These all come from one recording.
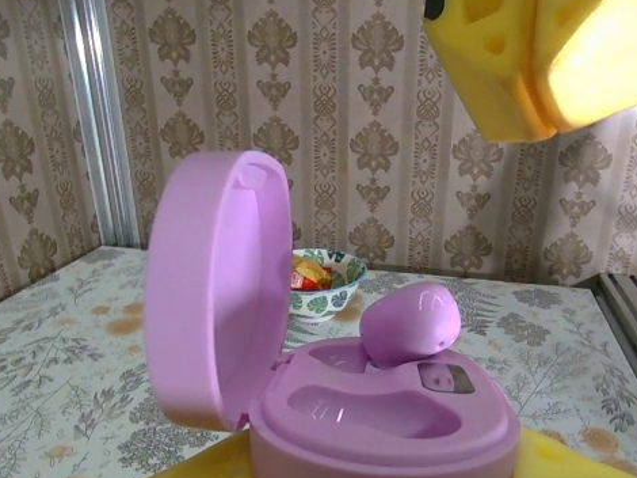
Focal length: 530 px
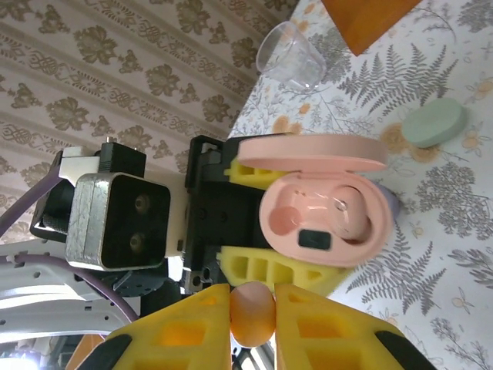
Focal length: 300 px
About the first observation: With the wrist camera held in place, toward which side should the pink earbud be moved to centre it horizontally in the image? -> left
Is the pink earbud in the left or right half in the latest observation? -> right
